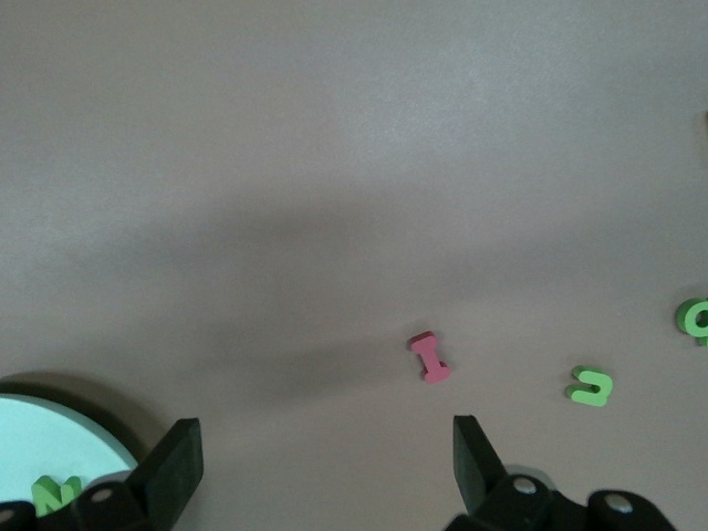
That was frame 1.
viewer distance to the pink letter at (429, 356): 275 mm
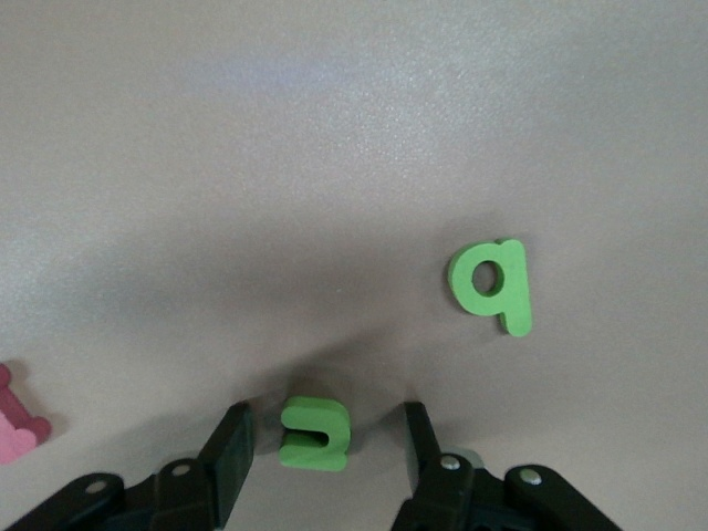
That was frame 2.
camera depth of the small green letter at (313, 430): 154 mm
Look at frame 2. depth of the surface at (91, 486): 103 mm
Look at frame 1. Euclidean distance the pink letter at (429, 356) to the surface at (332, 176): 129 mm
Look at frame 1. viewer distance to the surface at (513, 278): 269 mm
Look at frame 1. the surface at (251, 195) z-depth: 260 mm
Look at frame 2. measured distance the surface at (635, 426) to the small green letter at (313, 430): 117 mm
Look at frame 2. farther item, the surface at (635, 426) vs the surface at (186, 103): the surface at (635, 426)
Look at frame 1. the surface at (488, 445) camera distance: 125 mm
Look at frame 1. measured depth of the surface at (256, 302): 276 mm
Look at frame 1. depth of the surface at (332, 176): 256 mm
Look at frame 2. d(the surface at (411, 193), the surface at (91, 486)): 118 mm
